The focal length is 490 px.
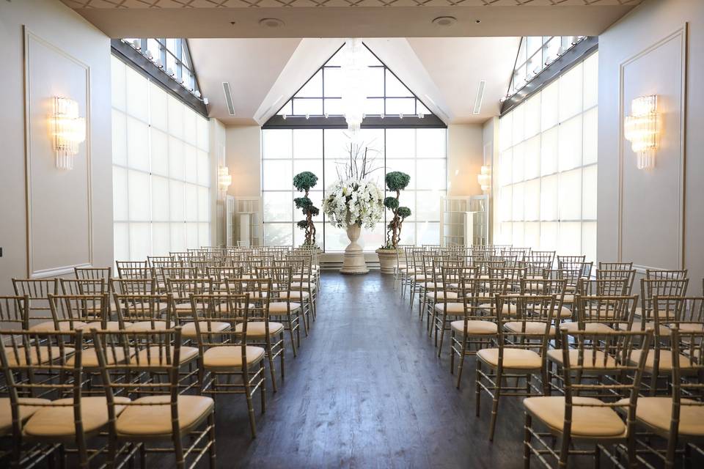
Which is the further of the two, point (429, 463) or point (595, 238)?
point (595, 238)

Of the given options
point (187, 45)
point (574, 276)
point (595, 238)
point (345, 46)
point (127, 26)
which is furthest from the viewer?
point (345, 46)

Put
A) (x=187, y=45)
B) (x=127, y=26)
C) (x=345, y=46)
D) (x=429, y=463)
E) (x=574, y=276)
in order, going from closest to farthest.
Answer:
1. (x=429, y=463)
2. (x=574, y=276)
3. (x=127, y=26)
4. (x=187, y=45)
5. (x=345, y=46)

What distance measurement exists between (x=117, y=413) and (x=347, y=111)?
396 inches

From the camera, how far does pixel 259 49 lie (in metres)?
10.6

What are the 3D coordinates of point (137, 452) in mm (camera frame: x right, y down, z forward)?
(-1217, 1238, 2787)

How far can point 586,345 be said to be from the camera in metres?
4.30

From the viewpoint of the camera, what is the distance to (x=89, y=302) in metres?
5.89

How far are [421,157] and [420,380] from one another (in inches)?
438

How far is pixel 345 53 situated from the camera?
1404 cm

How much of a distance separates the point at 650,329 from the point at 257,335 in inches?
105

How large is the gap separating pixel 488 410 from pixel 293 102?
12493 mm

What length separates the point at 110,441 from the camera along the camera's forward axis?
208 cm

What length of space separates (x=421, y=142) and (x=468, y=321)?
11.1 meters

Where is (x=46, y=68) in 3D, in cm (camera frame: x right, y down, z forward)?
(-347, -189, 558)

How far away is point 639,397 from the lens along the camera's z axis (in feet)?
8.30

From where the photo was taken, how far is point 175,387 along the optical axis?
2.09 m

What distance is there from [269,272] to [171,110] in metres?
6.37

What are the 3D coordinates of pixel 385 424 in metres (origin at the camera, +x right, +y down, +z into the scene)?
(0.21, 1.22, 3.14)

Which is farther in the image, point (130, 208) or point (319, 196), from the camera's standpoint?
point (319, 196)

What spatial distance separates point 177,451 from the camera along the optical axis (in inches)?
82.7

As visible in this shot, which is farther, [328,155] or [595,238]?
[328,155]

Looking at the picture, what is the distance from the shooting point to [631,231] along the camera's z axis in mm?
6281
